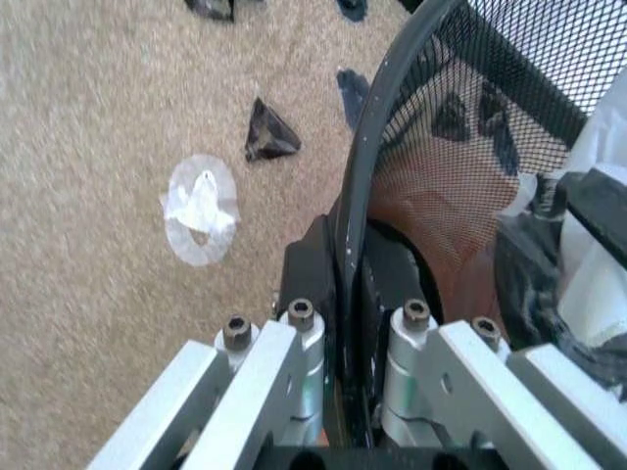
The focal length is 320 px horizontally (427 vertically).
How much farther from the camera is pixel (x=139, y=77) than pixel (x=401, y=357)? A rough figure will do.
Approximately 9 inches
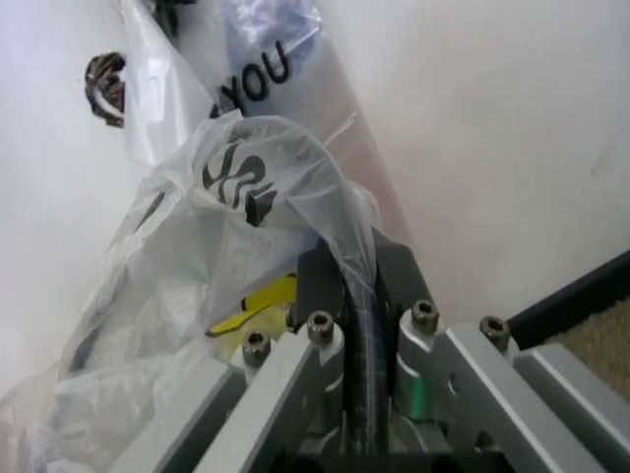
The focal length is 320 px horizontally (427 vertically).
How much farther from the camera is pixel (x=16, y=304) than pixel (x=592, y=356)? A rough figure will do.
Approximately 3 inches
